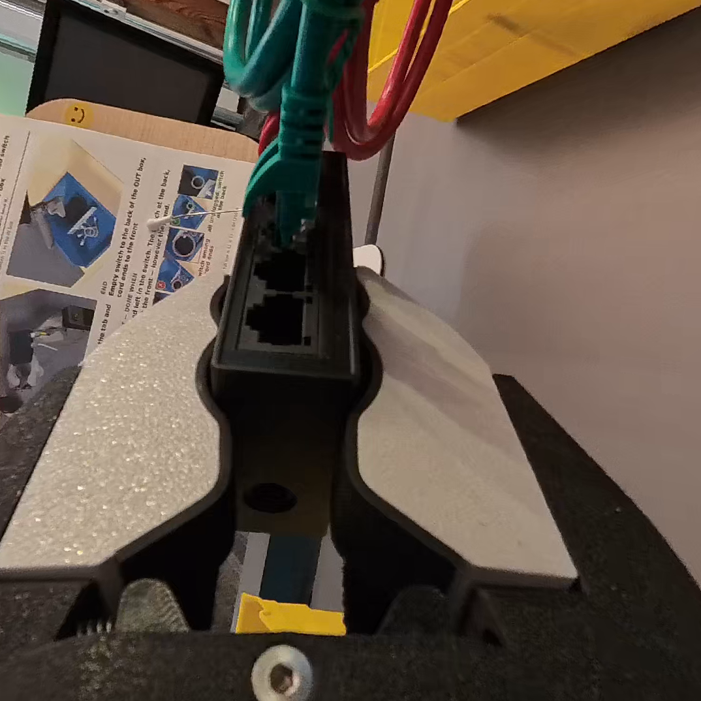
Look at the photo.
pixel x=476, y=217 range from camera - 16 inches
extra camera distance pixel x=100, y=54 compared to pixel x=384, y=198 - 12 inches
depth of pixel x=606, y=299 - 12 inches
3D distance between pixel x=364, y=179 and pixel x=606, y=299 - 13 inches
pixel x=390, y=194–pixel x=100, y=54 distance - 26 inches
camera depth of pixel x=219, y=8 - 106 inches
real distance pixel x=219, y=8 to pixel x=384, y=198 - 113 inches
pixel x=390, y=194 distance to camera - 21 inches
